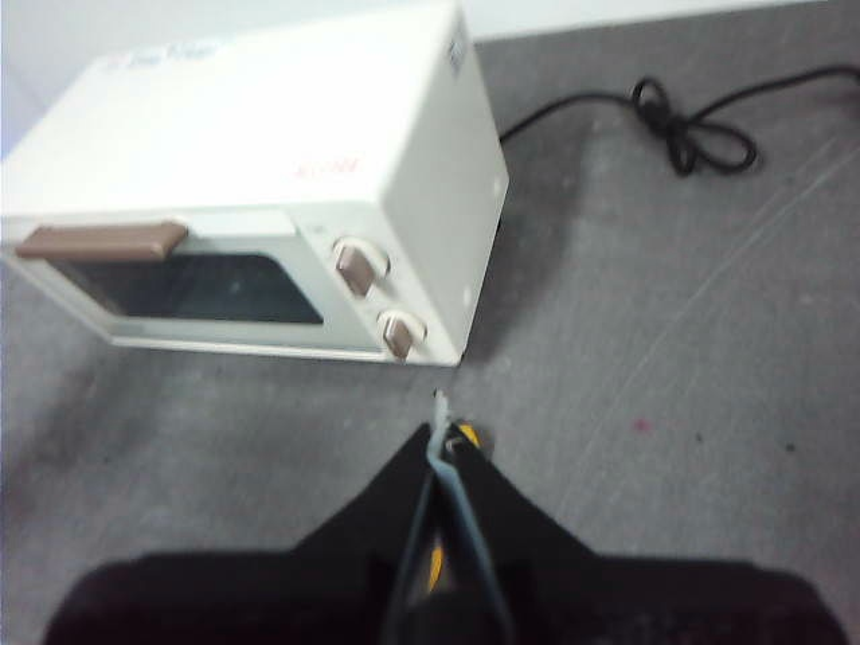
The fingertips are 28.7 cm off the table.
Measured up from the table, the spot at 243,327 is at 5.5 cm.
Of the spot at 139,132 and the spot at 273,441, the spot at 273,441 is lower.
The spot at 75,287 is 11.1 cm above the table.
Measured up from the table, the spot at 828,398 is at 0.0 cm.
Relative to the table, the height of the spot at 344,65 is 20.3 cm.
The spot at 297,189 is 20.3 cm above the table.
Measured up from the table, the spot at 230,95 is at 20.4 cm.
